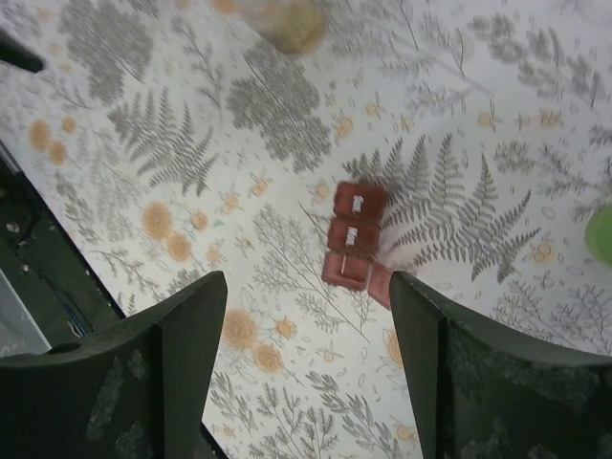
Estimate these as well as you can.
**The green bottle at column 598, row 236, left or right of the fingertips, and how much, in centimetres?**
20.2cm right

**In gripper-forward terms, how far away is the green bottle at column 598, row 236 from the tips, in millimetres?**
around 82mm

